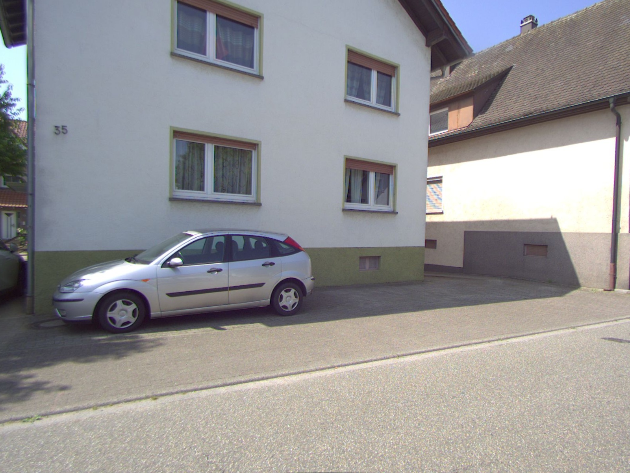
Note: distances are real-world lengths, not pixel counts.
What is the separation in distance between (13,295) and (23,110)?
4.23m

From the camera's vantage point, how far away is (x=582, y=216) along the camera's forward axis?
1159 cm

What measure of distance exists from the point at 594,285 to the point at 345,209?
7.82m

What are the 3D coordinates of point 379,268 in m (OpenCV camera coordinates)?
(1.86, 0.89, 11.07)

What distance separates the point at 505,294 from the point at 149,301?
7.85 meters

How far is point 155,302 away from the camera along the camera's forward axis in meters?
5.81

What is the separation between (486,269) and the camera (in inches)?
564

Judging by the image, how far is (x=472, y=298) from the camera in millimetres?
8562

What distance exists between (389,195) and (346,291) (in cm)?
365

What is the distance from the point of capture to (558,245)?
12161mm

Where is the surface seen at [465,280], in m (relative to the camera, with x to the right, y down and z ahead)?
(4.56, 1.28, 11.58)

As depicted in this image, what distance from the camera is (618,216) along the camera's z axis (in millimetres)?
10806

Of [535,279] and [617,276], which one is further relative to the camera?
[535,279]

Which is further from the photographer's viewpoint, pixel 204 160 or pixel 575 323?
pixel 204 160

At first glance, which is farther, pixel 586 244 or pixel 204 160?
pixel 586 244

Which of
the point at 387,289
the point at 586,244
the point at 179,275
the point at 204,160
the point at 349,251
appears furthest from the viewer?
the point at 586,244

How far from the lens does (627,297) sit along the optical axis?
9.46 meters

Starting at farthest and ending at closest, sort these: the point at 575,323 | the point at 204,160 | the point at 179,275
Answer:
the point at 204,160 > the point at 575,323 > the point at 179,275

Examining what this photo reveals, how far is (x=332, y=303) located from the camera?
25.1 ft

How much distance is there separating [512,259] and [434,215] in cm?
391

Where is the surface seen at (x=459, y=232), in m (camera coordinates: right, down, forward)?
(5.82, -0.15, 15.43)

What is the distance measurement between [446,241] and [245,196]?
32.9 ft

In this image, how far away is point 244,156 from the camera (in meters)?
9.19
